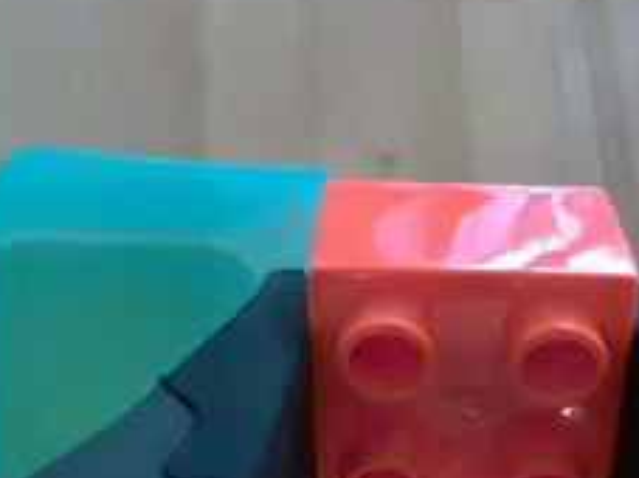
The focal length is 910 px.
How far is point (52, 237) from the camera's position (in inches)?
13.27

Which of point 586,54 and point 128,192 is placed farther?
point 586,54

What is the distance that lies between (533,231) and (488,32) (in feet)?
1.396

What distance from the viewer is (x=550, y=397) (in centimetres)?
9.1

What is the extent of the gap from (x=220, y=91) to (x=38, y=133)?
8.2cm

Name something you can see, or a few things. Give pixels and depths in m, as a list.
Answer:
- little red block (474, 355): 0.093 m

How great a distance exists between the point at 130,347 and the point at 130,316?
0.011 metres

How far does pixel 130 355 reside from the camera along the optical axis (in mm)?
344

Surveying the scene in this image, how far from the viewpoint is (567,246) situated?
91mm

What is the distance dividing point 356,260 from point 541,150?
1.387 feet

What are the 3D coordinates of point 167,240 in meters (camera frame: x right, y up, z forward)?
(-0.058, 0.000, 0.359)

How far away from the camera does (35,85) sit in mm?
351

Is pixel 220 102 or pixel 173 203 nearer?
pixel 173 203

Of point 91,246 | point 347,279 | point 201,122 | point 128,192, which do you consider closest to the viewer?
point 347,279

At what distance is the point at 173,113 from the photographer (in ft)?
1.246

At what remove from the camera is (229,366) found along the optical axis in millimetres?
80

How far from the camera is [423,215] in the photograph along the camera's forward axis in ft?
0.321

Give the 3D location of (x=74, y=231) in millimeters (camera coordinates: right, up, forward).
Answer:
(-89, 3, 340)
